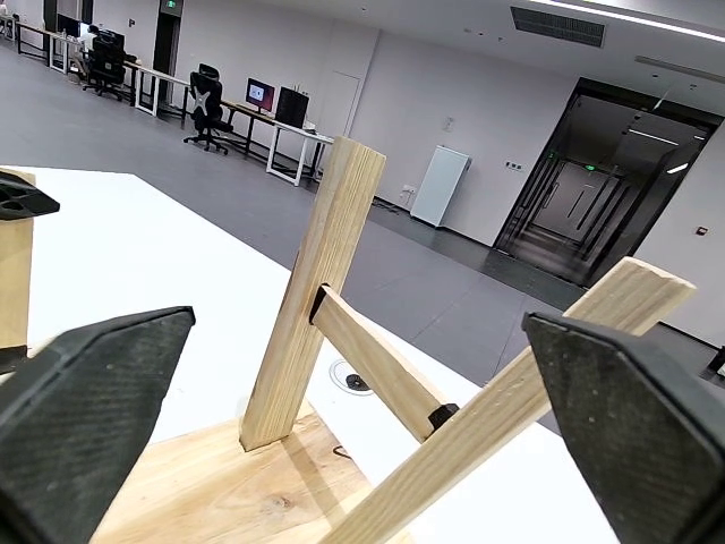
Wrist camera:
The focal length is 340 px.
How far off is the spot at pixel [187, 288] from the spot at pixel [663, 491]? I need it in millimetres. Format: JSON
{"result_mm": 463}
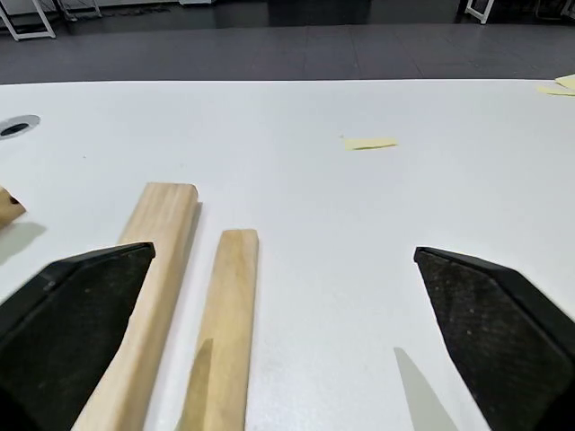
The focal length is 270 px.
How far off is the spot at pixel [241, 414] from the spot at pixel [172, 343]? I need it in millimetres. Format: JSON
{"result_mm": 51}
